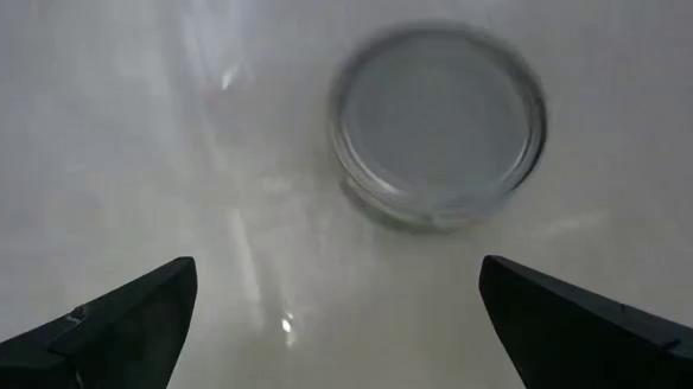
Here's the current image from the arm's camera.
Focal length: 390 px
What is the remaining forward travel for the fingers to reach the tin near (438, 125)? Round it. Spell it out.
Seven centimetres
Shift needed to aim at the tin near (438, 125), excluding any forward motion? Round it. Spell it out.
Right by four centimetres, up by three centimetres
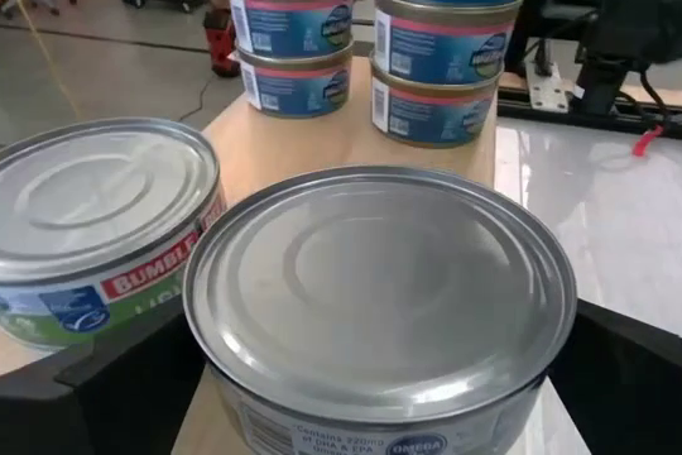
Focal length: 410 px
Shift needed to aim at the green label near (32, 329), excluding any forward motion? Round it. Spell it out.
Left by eleven centimetres, down by two centimetres
